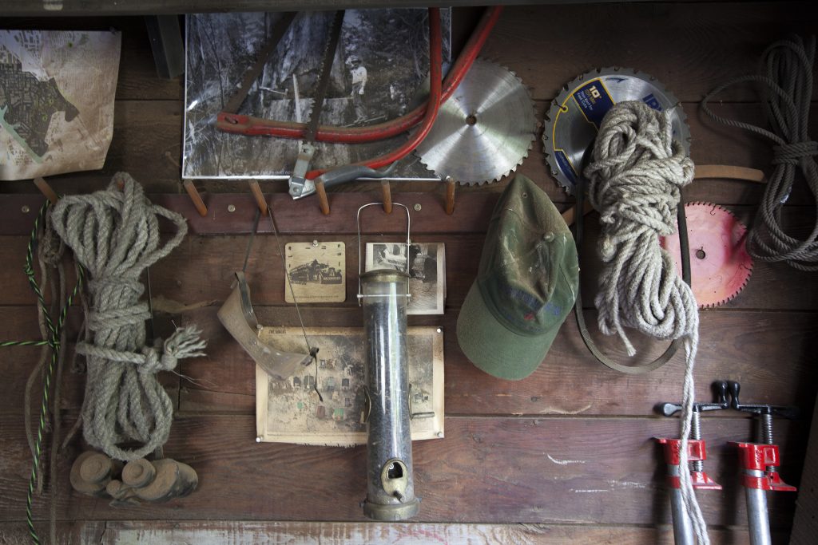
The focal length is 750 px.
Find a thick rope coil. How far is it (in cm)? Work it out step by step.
Location: (118, 314)
Endpoints: (113, 177), (133, 456)
Size in pixels = √((133 - 113)² + (456 - 177)²) = 280 px
Real size ≈ 43.8 cm
Distance from the camera = focal length · real size / size in pixels = 750 · 43.8 / 280 = 117.3 cm
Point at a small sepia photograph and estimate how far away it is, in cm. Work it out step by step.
Location: (417, 270)
Endpoints: (378, 242), (445, 299)
Size in pixels = √((445 - 378)² + (299 - 242)²) = 88 px
Real size ≈ 14.8 cm
Distance from the camera = focal length · real size / size in pixels = 750 · 14.8 / 88 = 126.1 cm
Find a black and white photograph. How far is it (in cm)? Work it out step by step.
Location: (293, 81)
Endpoints: (184, 111), (450, 57)
Size in pixels = √((450 - 184)² + (111 - 57)²) = 271 px
Real size ≈ 47.1 cm
Distance from the camera = focal length · real size / size in pixels = 750 · 47.1 / 271 = 130.4 cm
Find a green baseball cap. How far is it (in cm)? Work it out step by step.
Location: (519, 285)
Endpoints: (500, 377), (539, 189)
Size in pixels = √((539 - 500)² + (377 - 189)²) = 192 px
Real size ≈ 29.3 cm
Distance from the camera = focal length · real size / size in pixels = 750 · 29.3 / 192 = 114.5 cm
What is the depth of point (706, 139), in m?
1.29
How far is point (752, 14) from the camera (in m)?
1.29
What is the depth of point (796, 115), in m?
1.23
